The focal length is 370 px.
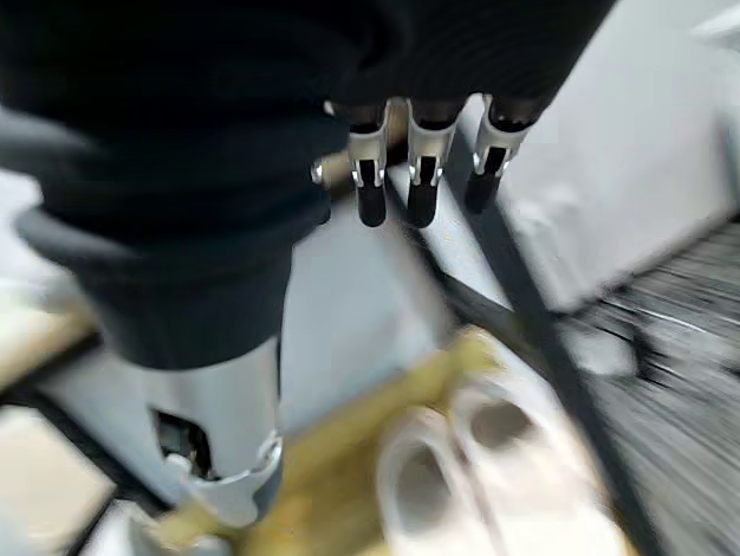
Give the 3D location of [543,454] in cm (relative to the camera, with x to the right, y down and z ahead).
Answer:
(16.4, 16.7, 35.1)

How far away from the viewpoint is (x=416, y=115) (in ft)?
0.43

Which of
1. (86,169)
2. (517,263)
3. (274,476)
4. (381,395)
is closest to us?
(86,169)

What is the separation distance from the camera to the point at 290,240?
0.225ft

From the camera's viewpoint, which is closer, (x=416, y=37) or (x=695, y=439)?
(x=416, y=37)

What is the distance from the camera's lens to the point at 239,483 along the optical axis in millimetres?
99

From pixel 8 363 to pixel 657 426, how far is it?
44.26 inches

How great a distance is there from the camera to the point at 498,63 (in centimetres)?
6.8

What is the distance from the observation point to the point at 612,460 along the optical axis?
0.933ft

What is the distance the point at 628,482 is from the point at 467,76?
35.1 cm

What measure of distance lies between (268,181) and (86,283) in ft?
0.12

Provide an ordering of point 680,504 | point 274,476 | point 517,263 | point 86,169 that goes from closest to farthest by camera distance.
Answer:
point 86,169
point 274,476
point 517,263
point 680,504

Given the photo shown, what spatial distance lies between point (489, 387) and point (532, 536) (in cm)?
15.7

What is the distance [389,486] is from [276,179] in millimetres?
403

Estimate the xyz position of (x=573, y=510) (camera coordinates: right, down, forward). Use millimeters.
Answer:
(164, 187, 297)

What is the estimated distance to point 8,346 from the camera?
1.333 feet

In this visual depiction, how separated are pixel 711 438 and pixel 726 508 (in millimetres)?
151

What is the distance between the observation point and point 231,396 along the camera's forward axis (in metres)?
0.07

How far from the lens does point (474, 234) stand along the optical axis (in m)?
0.24

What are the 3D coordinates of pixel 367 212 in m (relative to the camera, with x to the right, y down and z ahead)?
(-0.001, -0.028, 0.162)

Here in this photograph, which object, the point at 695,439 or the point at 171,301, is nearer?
the point at 171,301

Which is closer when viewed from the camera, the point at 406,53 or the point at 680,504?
the point at 406,53

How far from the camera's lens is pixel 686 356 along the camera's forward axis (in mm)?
916
